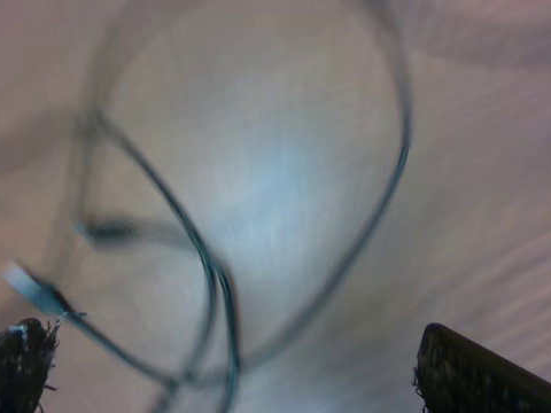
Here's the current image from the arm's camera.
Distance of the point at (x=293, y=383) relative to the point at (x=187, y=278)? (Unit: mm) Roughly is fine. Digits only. 88
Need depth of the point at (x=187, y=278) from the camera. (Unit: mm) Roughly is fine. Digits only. 228
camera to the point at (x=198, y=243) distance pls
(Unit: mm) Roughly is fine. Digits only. 230
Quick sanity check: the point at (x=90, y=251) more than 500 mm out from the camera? No.
